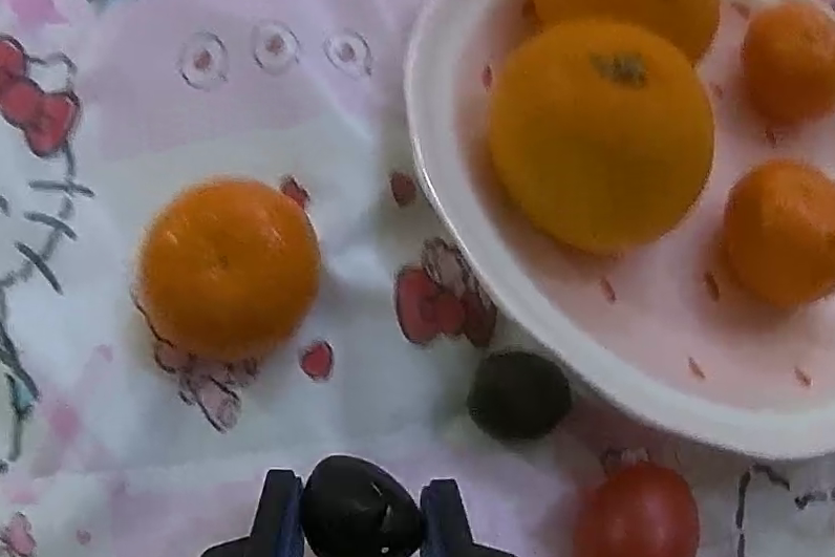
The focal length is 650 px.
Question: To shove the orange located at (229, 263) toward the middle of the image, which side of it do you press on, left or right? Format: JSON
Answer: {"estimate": "left"}

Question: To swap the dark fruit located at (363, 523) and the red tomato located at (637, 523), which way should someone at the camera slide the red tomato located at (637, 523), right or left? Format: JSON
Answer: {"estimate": "left"}

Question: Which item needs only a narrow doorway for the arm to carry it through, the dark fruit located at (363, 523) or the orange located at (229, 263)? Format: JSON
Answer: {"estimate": "the dark fruit"}

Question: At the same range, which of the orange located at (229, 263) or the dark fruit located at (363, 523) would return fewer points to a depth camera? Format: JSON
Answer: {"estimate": "the dark fruit"}

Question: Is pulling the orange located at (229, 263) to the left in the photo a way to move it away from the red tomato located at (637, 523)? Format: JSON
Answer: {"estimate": "yes"}

